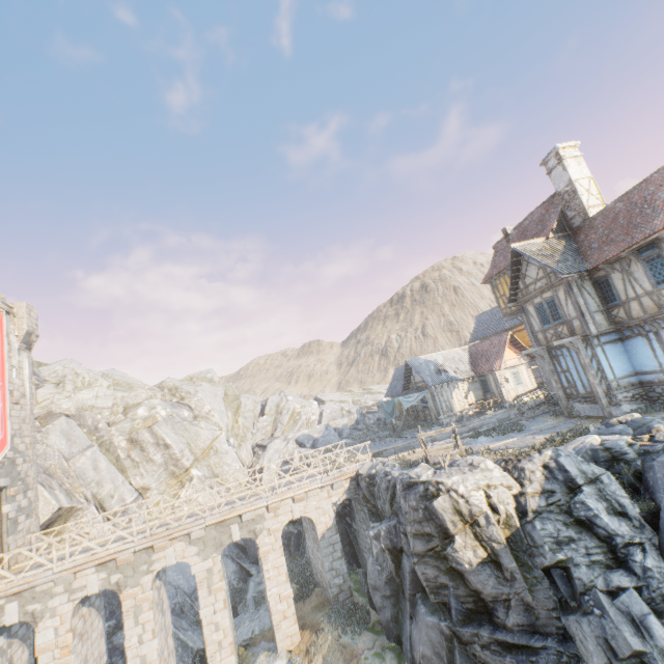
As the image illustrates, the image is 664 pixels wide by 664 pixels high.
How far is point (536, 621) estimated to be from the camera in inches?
385

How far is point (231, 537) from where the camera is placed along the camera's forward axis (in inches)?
645

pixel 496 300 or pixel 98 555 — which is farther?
pixel 496 300

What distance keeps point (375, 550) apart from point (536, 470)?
8.30 m

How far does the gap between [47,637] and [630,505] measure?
2194 cm

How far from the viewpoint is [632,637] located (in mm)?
8070

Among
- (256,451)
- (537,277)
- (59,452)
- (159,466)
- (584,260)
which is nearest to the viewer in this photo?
(584,260)

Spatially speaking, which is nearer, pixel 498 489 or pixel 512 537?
pixel 512 537

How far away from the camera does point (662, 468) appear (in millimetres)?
9445

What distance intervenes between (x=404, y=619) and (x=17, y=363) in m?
24.7

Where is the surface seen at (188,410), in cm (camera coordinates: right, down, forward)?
(-1554, 847, 3591)

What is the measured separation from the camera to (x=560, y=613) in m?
9.40

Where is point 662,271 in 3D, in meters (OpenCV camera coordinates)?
(13.37, -2.46, 13.44)

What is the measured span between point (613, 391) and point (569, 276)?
587 cm

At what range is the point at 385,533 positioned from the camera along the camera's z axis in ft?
48.5

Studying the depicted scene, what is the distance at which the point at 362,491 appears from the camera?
698 inches

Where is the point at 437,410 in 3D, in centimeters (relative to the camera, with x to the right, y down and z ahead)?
(945, 703, 2978)

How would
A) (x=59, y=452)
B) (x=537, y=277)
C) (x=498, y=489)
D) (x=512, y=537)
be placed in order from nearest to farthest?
(x=512, y=537), (x=498, y=489), (x=537, y=277), (x=59, y=452)

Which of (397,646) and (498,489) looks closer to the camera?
(498,489)

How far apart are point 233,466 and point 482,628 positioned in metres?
27.6

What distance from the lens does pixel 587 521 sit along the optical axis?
976 centimetres

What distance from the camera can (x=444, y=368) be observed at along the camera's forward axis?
31.8 meters

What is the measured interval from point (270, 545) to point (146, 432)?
19.9m
